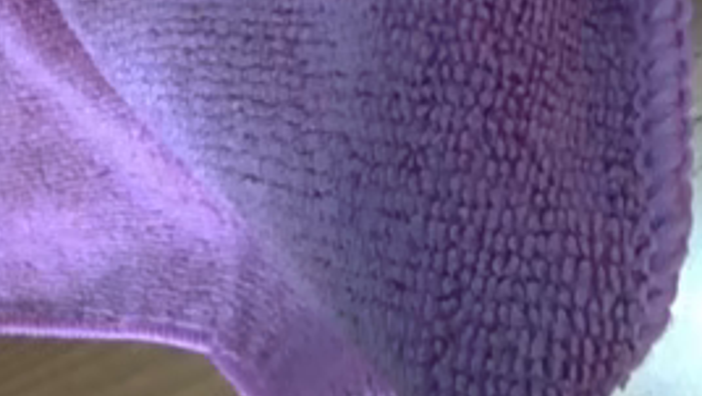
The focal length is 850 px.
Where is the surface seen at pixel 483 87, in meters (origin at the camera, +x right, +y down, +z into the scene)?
(0.014, -0.012, 0.089)

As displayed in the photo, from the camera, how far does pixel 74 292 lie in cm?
24.0

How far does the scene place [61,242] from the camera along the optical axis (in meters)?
0.236

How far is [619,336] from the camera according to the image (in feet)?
0.255

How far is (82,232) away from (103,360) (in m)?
0.048

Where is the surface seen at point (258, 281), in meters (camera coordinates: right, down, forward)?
(-0.019, 0.018, 0.197)

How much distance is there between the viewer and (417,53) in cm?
9.5

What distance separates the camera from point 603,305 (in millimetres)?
78

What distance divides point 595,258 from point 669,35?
0.028 m

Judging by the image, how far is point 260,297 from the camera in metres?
0.197

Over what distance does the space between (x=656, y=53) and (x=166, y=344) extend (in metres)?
0.186

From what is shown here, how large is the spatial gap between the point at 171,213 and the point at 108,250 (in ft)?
0.089

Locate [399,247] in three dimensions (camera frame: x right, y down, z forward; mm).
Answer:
(5, 5, 90)

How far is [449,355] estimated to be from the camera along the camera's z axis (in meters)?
0.082

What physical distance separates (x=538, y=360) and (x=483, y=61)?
0.032 m

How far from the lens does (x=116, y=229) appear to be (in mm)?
224

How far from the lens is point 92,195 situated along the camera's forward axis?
0.223m
